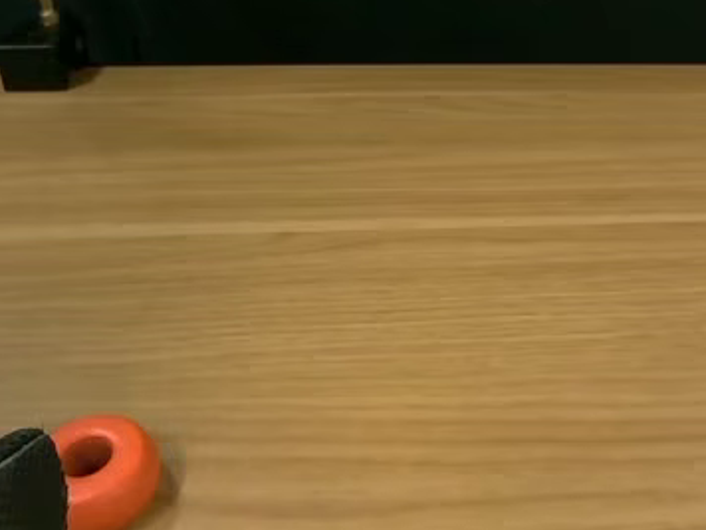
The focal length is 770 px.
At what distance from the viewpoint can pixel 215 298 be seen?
0.373 metres

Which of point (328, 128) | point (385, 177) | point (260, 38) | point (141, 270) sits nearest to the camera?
point (141, 270)

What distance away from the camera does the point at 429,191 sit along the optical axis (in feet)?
1.466

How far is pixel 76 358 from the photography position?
1.128 ft

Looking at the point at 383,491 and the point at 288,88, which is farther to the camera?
the point at 288,88

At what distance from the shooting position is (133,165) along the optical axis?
480 mm

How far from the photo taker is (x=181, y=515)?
27.8 cm

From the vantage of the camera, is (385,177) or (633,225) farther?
(385,177)

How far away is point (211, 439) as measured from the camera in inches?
11.98

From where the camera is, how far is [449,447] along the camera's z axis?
0.295 m

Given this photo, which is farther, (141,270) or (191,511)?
(141,270)

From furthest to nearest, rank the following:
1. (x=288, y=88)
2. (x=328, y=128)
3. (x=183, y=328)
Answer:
(x=288, y=88), (x=328, y=128), (x=183, y=328)

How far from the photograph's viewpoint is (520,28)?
69.1 centimetres

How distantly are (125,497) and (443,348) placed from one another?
14.1 centimetres

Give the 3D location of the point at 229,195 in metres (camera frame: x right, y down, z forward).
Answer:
(-0.070, -0.040, 0.448)

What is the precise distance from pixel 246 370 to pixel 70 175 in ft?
0.691

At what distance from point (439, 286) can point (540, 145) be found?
16.4 centimetres

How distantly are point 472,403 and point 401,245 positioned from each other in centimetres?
11.5

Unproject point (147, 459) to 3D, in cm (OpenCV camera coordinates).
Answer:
(-6.9, 6.5, 27.5)

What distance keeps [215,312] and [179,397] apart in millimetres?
53

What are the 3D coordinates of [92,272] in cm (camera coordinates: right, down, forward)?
(-12.7, 0.3, 39.3)

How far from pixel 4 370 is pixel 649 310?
0.934 feet

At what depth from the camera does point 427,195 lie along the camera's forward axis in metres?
0.443
